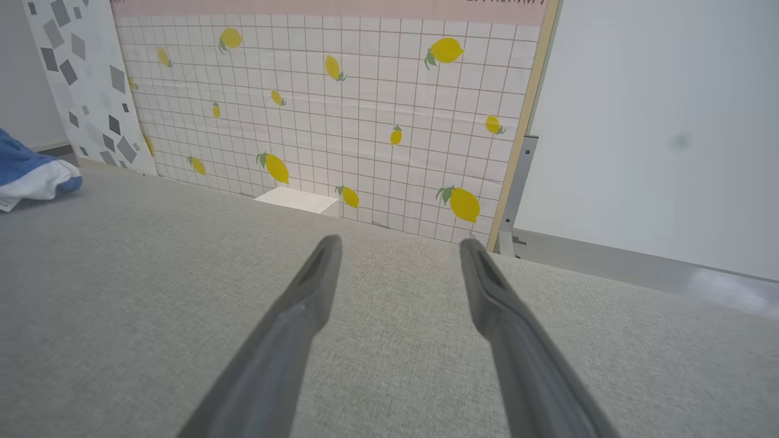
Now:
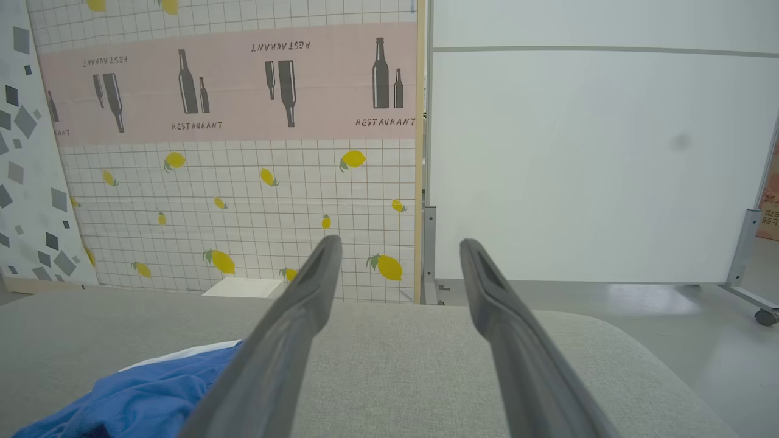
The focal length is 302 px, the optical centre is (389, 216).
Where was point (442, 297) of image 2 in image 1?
[517, 251]
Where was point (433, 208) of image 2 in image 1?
[534, 138]
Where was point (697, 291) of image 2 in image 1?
out of view
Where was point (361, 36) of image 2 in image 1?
out of view
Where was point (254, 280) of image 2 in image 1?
[307, 194]
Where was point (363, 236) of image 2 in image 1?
[439, 160]
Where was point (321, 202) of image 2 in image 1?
[394, 109]
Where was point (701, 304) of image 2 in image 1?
out of view
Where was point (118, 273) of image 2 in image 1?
[175, 166]
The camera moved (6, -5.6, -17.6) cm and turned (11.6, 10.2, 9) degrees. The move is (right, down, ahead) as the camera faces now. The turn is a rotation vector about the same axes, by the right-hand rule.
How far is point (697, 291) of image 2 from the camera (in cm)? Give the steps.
Same point in image 1: out of view, so can't triangulate
Depth: about 112.8 cm
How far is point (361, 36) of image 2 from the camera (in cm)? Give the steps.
Same point in image 1: out of view, so can't triangulate
Depth: about 82.6 cm
